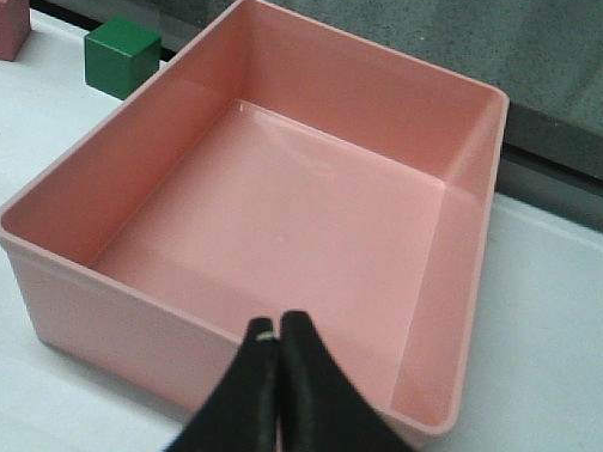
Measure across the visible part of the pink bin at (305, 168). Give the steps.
Real size ≈ 25.7 cm
Edges: (40, 175), (484, 246)
Size in pixels = √((484 − 40)² + (246 − 175)²) = 450 px
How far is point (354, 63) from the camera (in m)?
0.507
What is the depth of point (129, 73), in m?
0.516
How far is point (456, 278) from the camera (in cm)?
36.7
